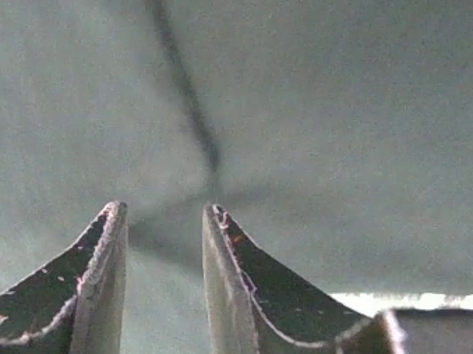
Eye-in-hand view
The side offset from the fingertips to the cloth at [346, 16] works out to 5 cm right.
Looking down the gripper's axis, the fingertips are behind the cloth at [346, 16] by 5 cm.
